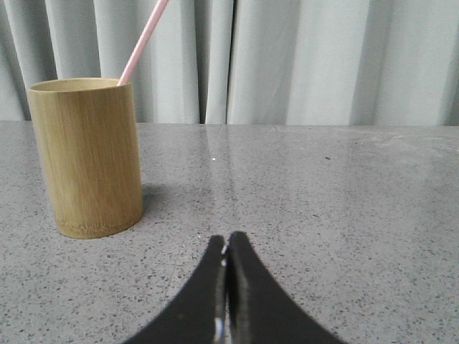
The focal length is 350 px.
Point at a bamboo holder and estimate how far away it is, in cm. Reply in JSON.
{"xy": [88, 156], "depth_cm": 28.2}
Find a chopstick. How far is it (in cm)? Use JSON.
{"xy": [143, 40], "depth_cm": 30.4}
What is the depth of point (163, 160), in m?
0.49
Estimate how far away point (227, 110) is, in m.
0.69
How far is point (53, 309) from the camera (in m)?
0.23
